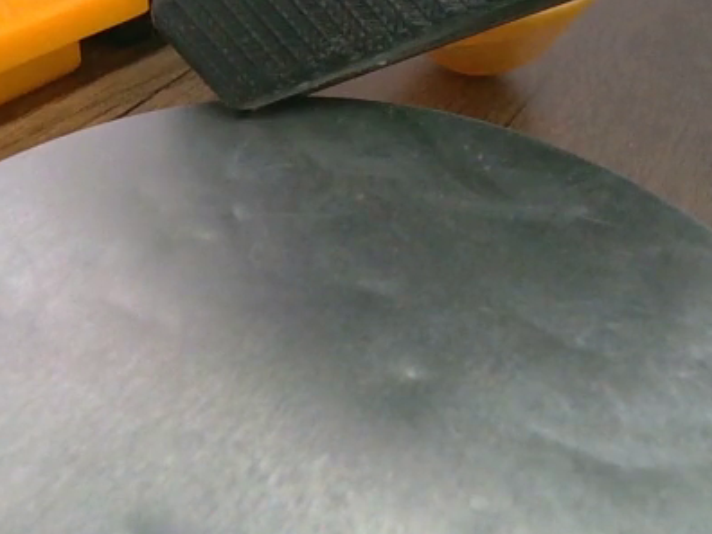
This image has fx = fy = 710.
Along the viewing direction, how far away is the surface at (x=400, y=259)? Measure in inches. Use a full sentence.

The depth of the surface at (x=400, y=259) is 2.5 inches.

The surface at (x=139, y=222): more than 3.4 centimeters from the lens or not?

yep

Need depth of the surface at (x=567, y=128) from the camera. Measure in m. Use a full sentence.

The surface at (x=567, y=128) appears at a camera distance of 0.219 meters.

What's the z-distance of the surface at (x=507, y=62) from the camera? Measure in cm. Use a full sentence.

Measured from the camera, the surface at (x=507, y=62) is 22.6 centimeters away.

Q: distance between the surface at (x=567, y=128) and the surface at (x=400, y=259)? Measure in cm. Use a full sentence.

As the crow flies, the surface at (x=567, y=128) to the surface at (x=400, y=259) is 17.2 centimeters.

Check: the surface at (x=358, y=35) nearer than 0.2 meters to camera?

yep

